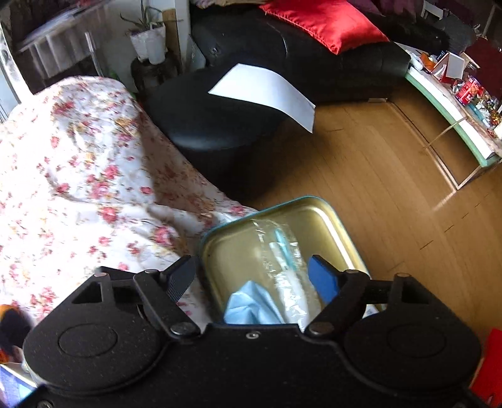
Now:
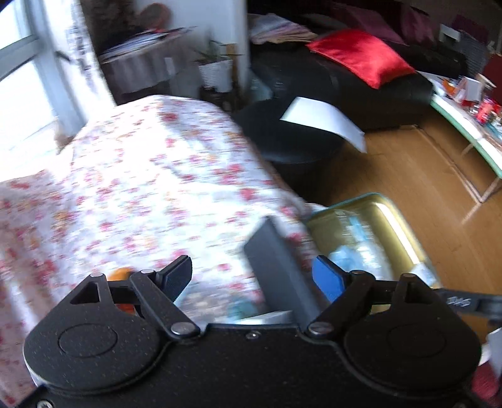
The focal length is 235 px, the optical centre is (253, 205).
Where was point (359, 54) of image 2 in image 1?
[321, 16]
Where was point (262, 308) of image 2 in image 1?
hidden
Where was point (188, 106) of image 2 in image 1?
[91, 89]
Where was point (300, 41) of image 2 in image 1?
[252, 3]
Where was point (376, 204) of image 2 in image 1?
[312, 209]
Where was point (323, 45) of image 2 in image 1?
[278, 5]
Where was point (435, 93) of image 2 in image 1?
[412, 66]
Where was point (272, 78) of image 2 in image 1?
[209, 44]
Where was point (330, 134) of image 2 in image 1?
[269, 110]
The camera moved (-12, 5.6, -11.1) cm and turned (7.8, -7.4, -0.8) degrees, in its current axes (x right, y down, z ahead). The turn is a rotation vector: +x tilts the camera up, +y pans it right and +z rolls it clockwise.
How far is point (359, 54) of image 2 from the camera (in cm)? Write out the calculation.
Same point in image 1: (321, 16)
Lens distortion: too large to triangulate
Depth ≈ 77.6 cm
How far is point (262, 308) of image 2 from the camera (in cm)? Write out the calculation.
Same point in image 1: hidden, so can't triangulate
Depth ≈ 25.4 cm
